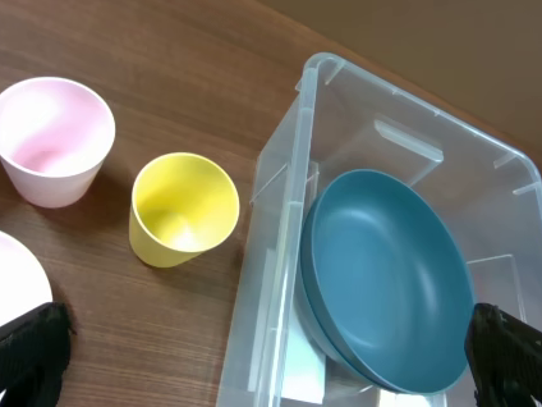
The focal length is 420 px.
Query: If the pink cup located at <49, 124> stays put and the yellow cup located at <185, 195> is nudged so they touch, which way is the yellow cup located at <185, 195> nudged, left or right, as the camera sees it?
Result: left
Query: If the arm adds an item to the left end of the row formed by the pink cup located at <49, 124> and the yellow cup located at <185, 195>, which one does it go next to, the yellow cup located at <185, 195> or the pink cup located at <49, 124>?
Result: the pink cup
Query: In standard image coordinates, where y grows downward, which of the yellow cup located at <185, 195> or the pink cup located at <49, 124> has the smaller y value?
Result: the pink cup
